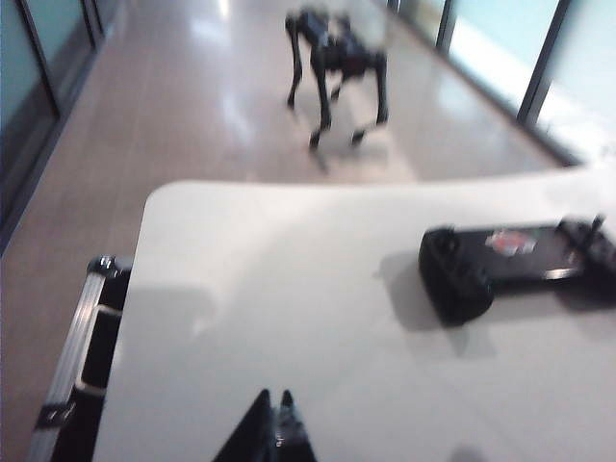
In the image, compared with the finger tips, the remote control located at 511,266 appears higher.
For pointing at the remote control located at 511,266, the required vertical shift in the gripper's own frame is down.
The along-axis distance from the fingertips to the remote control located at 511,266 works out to 31.2 cm.
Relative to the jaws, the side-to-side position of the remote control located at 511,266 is 20.5 cm to the right.
